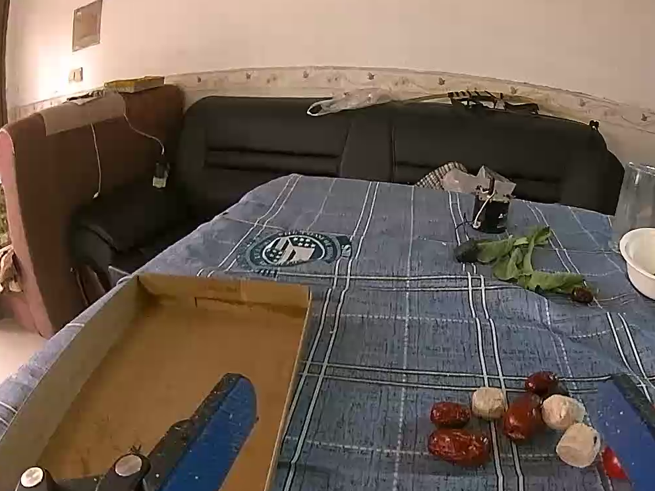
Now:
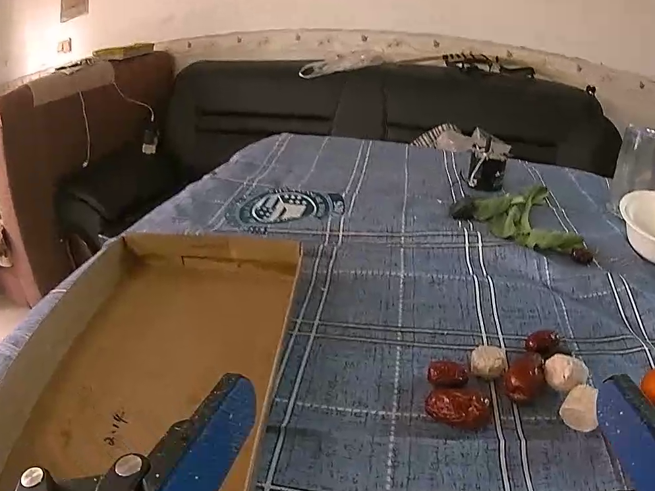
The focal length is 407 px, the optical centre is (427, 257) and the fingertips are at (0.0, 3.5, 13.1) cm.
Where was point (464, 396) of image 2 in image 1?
[464, 435]
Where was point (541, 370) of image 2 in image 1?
[539, 410]
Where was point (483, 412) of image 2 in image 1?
[482, 450]
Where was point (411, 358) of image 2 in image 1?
[415, 399]
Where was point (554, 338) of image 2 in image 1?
[553, 379]
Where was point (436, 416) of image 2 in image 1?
[438, 454]
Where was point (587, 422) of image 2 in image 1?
[583, 458]
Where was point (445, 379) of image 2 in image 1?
[447, 420]
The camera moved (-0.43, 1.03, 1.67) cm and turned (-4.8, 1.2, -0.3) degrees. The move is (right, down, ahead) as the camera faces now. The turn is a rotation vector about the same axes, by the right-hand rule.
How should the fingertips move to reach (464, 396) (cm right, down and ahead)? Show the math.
In image 1: (464, 435)
Lens distortion: too large to triangulate
Depth by eye ≈ 25.5 cm
Right of the camera ≈ 2.4 cm
Down from the camera ≈ 9.1 cm
From the fingertips = (right, down, depth) - fingertips = (2.4, 9.1, 25.5) - (0.0, 3.5, 13.1) = (2.4, 5.6, 12.4) cm
Would the fingertips close on that exact spot? no
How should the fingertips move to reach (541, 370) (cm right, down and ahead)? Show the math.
In image 1: (539, 410)
Lens distortion: too large to triangulate
Depth by eye ≈ 27.8 cm
Right of the camera ≈ 8.3 cm
Down from the camera ≈ 8.1 cm
From the fingertips = (right, down, depth) - fingertips = (8.3, 8.1, 27.8) - (0.0, 3.5, 13.1) = (8.3, 4.6, 14.7) cm
Would the fingertips close on that exact spot? no
